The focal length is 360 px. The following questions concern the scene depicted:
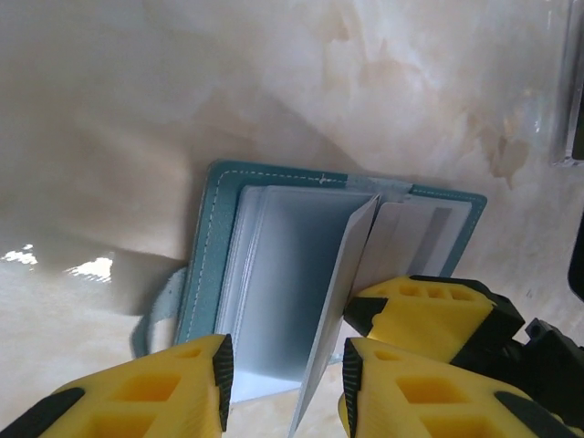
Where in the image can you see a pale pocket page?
(339, 310)

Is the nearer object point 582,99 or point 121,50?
point 121,50

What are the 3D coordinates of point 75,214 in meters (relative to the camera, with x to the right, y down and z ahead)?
(-0.061, -0.002, 0.103)

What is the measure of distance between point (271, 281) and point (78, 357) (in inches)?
2.82

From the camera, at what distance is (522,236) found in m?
0.260

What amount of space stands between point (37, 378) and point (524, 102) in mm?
257

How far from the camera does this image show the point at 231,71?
11.0 cm

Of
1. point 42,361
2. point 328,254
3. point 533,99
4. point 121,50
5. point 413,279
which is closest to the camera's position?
point 121,50

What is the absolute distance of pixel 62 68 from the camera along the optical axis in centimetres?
8.9

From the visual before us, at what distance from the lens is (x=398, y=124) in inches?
6.08

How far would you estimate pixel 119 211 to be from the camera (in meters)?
0.109

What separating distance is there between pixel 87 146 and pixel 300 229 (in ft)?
0.254

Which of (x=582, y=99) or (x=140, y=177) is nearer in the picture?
(x=140, y=177)

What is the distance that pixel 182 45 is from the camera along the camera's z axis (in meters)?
0.101

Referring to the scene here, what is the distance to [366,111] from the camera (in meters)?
0.143

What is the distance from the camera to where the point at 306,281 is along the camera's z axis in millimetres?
152

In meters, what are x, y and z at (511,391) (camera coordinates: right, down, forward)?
(0.041, 0.031, 0.064)

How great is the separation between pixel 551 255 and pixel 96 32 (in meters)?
0.357
